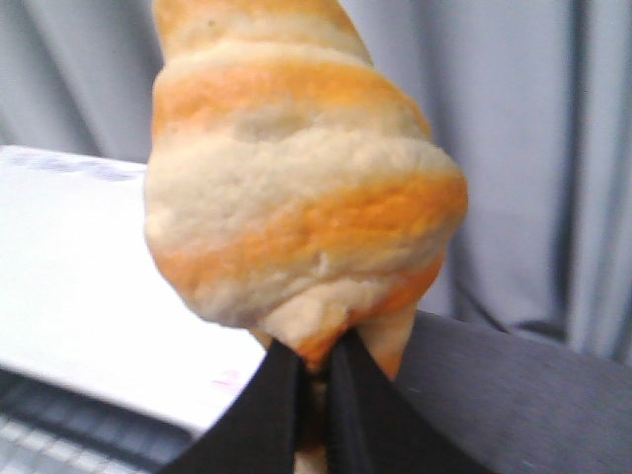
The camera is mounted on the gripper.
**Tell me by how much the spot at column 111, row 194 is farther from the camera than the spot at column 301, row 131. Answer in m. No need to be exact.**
about 0.29 metres

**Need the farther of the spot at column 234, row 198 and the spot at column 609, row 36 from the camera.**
the spot at column 609, row 36

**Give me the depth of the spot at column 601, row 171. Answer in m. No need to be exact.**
about 0.39 metres

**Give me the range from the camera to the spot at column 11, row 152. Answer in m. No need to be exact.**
about 0.45 metres

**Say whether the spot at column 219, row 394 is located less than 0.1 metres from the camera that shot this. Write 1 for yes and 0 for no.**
0

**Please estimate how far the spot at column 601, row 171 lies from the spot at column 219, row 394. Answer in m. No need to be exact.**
about 0.34 metres

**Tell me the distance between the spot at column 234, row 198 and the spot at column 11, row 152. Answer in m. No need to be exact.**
about 0.46 metres

